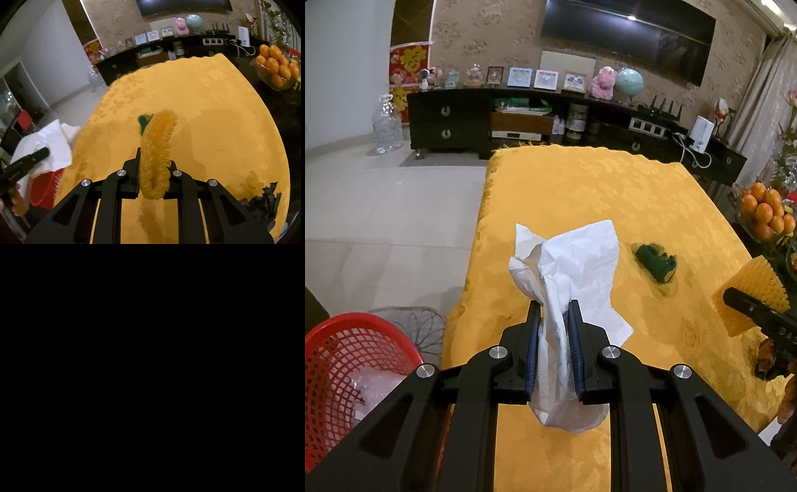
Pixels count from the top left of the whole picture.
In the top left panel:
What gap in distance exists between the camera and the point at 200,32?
925mm

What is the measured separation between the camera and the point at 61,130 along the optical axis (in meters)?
0.154

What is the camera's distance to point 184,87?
1.026 feet

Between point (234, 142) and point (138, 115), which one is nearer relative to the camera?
point (234, 142)

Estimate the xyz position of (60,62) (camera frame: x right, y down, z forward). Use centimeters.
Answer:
(-182.4, -124.7, 159.9)

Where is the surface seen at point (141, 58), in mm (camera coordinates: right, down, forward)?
(-90, -759, 1191)

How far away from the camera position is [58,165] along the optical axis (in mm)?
140

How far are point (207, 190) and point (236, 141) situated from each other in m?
0.149

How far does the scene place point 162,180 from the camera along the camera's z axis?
0.066 m

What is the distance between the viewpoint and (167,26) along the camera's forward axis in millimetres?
1109

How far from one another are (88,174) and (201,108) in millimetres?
287

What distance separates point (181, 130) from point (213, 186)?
15.9 cm

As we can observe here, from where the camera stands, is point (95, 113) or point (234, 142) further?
point (95, 113)

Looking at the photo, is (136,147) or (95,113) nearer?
(136,147)

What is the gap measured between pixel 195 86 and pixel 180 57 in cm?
120.6

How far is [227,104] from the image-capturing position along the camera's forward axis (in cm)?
21.9

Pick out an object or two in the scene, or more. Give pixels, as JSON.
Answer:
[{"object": "crumpled black bag", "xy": [265, 205]}]

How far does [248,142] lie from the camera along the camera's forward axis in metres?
0.146
